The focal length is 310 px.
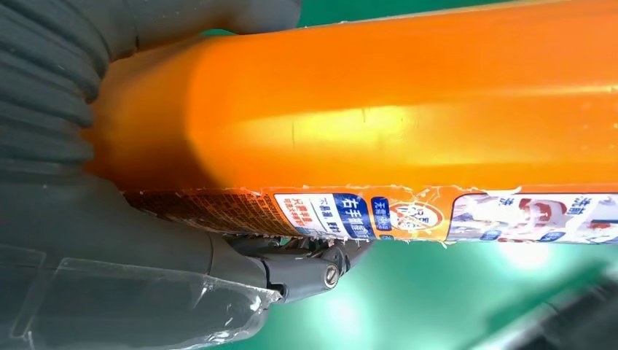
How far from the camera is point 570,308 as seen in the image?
2.031 ft

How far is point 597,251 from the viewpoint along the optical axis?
0.520 metres
